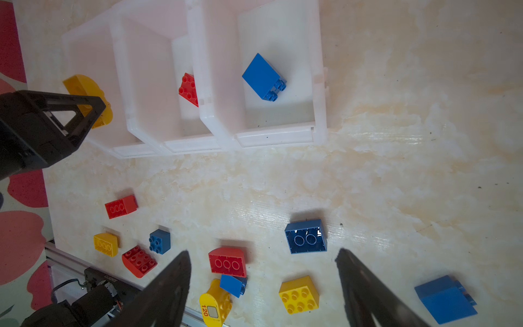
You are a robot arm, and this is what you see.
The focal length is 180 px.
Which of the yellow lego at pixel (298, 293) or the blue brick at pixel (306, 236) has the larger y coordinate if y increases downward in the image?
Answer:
The yellow lego
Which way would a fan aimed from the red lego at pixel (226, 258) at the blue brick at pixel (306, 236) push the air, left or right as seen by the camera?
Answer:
Right
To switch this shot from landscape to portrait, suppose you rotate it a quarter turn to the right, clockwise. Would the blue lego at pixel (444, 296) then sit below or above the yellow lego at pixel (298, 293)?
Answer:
Below
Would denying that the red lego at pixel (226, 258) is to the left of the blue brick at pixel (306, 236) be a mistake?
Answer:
Yes
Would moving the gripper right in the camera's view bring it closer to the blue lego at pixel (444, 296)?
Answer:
Yes
